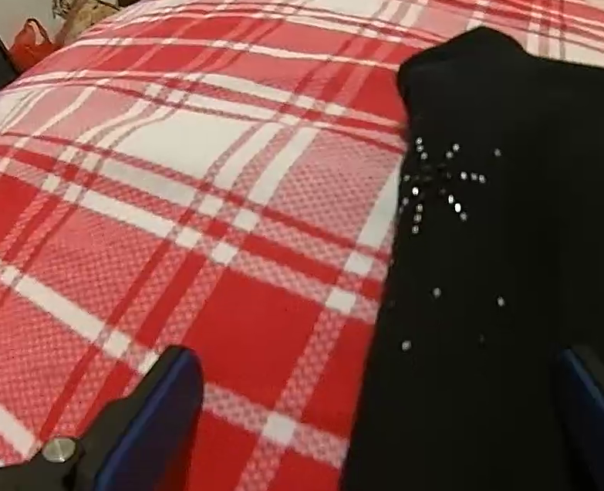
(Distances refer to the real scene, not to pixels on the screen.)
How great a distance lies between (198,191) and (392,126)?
7.7 cm

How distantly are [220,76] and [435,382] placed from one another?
0.559ft

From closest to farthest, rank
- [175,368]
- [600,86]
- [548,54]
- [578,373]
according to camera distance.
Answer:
[578,373]
[175,368]
[600,86]
[548,54]

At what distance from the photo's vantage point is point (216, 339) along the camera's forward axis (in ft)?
0.41

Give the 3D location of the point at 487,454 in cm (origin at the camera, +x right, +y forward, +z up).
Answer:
(3.6, 8.4, -4.3)

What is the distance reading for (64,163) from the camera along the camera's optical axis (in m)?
0.17

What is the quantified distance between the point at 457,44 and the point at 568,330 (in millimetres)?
114

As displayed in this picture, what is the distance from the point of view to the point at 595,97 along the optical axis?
0.441 feet

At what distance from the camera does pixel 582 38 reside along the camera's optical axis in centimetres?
23.9

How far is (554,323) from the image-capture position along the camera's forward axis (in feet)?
0.33

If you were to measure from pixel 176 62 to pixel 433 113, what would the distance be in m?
0.15

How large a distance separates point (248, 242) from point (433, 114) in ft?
0.23

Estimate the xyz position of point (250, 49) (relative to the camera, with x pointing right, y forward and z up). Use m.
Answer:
(-0.029, 0.227, 0.099)

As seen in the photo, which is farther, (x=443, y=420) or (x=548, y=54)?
(x=548, y=54)

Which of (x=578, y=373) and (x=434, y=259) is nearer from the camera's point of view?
(x=578, y=373)

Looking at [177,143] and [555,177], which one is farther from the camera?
[177,143]

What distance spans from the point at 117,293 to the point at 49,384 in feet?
0.12

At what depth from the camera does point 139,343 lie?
0.13 m

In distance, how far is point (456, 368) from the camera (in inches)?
3.74

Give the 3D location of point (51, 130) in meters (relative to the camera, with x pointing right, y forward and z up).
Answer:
(-0.118, 0.193, 0.050)

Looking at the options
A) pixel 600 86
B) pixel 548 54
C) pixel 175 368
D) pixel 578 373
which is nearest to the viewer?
pixel 578 373

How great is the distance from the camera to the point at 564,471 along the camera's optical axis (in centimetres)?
7.9

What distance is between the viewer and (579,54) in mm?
223
